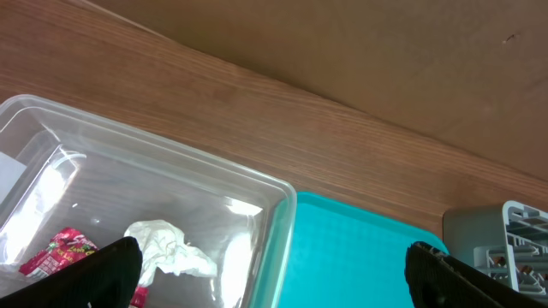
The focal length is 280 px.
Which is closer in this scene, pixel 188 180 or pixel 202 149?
pixel 188 180

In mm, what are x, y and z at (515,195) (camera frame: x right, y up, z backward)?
(495, -83, -564)

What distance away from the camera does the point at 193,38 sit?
46.8 cm

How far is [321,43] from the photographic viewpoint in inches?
16.29

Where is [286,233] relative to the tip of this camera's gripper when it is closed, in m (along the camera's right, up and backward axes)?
(0.014, -0.053, -0.211)

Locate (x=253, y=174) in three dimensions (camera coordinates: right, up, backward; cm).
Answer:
(-2.4, -2.2, -32.2)

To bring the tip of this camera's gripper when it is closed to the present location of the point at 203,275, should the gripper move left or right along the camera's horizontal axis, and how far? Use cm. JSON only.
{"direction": "left", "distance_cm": 8.7}

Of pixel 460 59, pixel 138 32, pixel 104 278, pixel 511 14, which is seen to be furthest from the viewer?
pixel 138 32

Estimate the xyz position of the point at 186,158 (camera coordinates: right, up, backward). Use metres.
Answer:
(-0.104, -0.004, -0.325)

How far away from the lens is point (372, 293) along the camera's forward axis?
40.7cm

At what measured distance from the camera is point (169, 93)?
1.449 feet

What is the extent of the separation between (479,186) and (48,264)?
0.699 meters

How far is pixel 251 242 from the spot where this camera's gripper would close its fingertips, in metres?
0.304

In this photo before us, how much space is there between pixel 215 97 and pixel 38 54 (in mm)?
264

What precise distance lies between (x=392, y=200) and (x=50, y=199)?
50.0 centimetres

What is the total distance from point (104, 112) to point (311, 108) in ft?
1.088

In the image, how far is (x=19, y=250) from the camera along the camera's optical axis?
310 millimetres

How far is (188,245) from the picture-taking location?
34.0 cm

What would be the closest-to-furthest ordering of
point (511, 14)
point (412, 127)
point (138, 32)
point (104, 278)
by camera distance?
1. point (104, 278)
2. point (511, 14)
3. point (138, 32)
4. point (412, 127)

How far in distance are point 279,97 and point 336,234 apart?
9.85 inches

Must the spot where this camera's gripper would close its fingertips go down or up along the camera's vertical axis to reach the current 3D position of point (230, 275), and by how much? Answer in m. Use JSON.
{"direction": "down", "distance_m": 0.123}

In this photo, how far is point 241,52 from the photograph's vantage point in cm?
47.1

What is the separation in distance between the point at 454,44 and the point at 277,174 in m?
0.300

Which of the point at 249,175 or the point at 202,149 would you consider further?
the point at 202,149

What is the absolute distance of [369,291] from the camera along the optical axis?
16.01 inches

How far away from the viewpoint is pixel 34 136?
320mm

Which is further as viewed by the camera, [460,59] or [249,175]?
[460,59]
